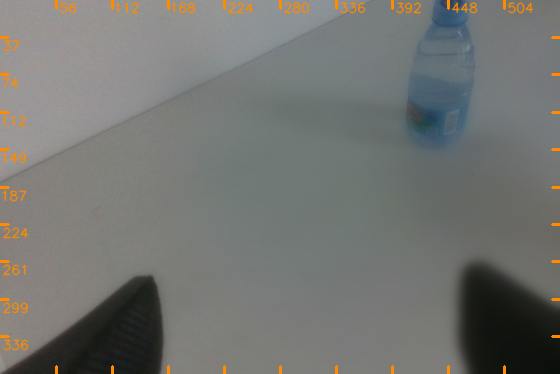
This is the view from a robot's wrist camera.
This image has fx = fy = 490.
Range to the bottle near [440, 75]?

~48.1cm.

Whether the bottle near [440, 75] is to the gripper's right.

Yes.

